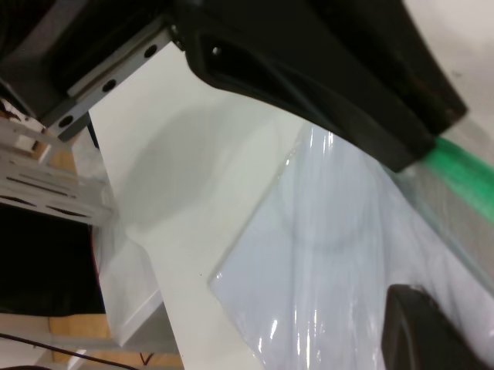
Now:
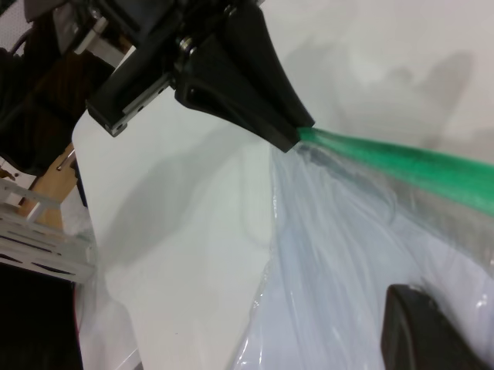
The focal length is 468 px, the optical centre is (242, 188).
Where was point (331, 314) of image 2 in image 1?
[381, 251]
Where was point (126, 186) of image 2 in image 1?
[137, 120]
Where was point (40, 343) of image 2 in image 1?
[61, 285]
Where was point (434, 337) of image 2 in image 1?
on the gripper
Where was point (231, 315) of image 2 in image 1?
[261, 255]
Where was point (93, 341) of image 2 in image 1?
[113, 282]
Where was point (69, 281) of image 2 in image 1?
[85, 224]
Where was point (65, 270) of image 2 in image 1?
[81, 213]
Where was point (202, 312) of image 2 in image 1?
[228, 252]
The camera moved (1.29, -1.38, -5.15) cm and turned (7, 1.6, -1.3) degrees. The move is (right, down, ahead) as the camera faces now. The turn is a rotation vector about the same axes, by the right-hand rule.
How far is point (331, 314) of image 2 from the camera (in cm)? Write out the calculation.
Same point in image 1: (381, 251)
Lens distortion: small
Without the rotation = (381, 251) rotated by (-7, -1.6, 1.3) degrees = (368, 313)
Shift in x = 368 − 331 = 37 px
Pixels from centre = 368 − 242 = 126 px
Depth = (focal length × move right − pixels from centre × move ahead) ÷ shift = (468 × 1.29 − 126 × (-5.15)) ÷ 37 = (603.72 − (-648.9)) ÷ 37 = 1252.62 ÷ 37 = 33.9 cm
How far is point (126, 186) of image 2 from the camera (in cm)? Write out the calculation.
Same point in image 1: (137, 120)
Lens distortion: small
Without the rotation = (137, 120) rotated by (-7, -1.6, 1.3) degrees = (125, 175)
Shift in y = 175 − 186 = -11 px
Pixels from centre = 175 − 188 = -13 px
Depth = (focal length × move down − pixels from centre × move ahead) ÷ shift = (468 × (-1.38) − (-13) × (-5.15)) ÷ (-11) = (-645.84 − 66.95) ÷ (-11) = -712.79 ÷ (-11) = 64.8 cm
